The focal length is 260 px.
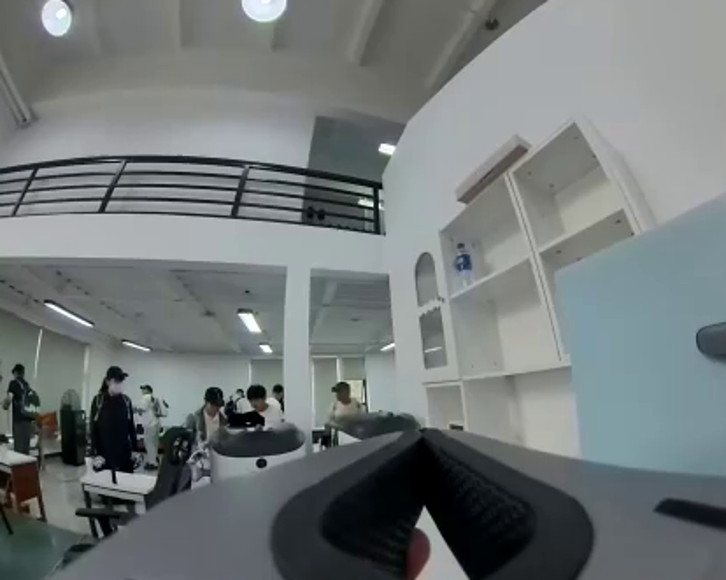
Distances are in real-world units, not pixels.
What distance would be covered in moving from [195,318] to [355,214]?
10.494 ft

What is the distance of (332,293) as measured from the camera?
3208mm

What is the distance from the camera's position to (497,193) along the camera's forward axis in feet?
2.719

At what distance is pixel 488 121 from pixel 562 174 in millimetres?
736

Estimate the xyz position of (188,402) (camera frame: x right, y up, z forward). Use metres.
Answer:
(-3.927, -2.415, 5.286)

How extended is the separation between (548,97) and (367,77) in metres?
3.772

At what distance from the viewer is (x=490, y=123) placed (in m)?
1.161

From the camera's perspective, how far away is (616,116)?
531 millimetres

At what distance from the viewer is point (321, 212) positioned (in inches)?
111.56

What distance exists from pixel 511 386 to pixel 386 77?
468.5 cm

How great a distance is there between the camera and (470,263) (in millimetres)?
1003

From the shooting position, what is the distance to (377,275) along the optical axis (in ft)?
8.502

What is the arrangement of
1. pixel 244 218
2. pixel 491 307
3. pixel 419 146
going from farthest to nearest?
1. pixel 244 218
2. pixel 419 146
3. pixel 491 307

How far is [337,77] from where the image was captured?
341.4cm

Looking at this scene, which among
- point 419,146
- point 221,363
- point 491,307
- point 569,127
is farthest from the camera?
point 221,363

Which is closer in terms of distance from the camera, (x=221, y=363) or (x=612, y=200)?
(x=612, y=200)

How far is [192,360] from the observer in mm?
5595

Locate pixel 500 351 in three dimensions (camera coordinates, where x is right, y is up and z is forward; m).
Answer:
(0.563, -0.259, 0.979)

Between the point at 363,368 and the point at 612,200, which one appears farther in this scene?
the point at 363,368

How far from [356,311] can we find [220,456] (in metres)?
2.856

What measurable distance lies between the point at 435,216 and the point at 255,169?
7.344 feet

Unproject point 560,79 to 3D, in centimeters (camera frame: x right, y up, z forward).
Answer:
(76.6, 89.3, 72.4)

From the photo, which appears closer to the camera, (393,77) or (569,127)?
(569,127)
